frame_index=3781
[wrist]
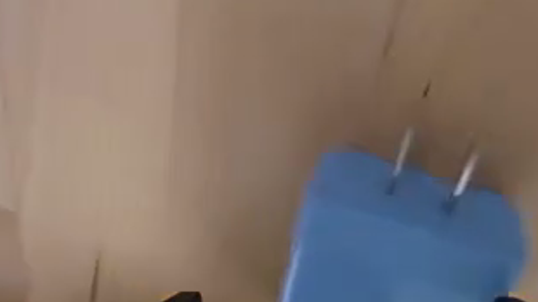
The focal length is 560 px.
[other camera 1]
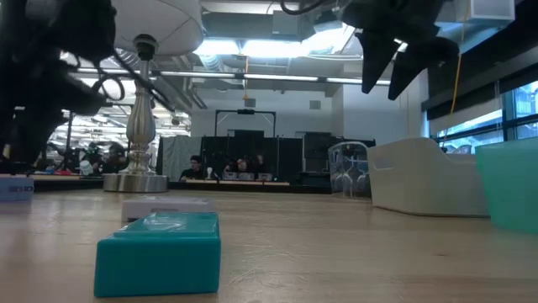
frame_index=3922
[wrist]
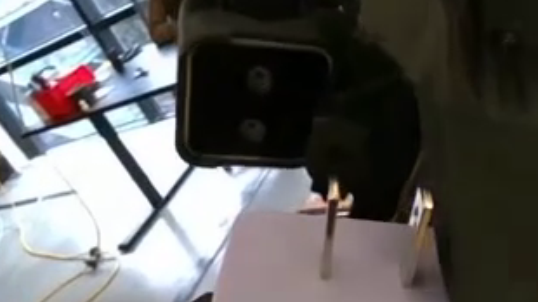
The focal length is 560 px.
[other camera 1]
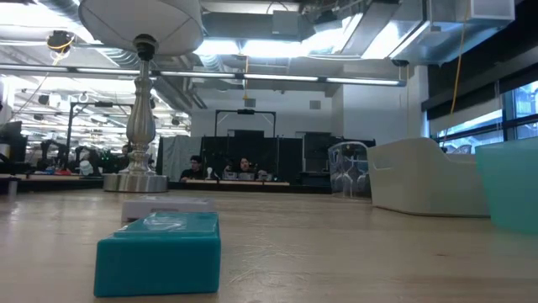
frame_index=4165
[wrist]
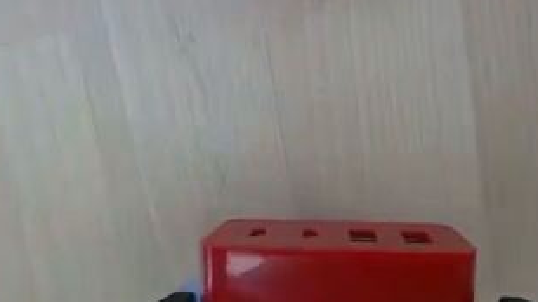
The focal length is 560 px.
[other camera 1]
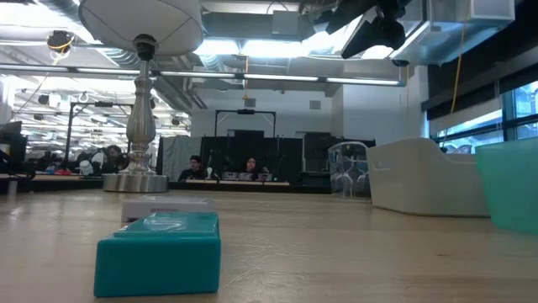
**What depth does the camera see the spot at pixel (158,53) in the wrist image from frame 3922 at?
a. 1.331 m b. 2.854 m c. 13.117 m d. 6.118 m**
b.

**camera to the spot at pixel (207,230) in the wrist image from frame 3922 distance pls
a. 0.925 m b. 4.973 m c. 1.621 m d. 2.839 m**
d.

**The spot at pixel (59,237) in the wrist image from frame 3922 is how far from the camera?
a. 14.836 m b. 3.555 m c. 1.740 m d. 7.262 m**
b.

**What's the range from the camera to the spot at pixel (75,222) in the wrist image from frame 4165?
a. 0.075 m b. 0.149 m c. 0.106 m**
b.

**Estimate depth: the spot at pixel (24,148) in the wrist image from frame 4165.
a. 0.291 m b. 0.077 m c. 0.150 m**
c.

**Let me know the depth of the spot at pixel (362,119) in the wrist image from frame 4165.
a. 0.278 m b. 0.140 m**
b.

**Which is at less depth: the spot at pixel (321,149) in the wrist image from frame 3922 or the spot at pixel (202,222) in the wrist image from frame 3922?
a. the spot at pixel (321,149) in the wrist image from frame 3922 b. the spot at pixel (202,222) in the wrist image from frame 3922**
a.

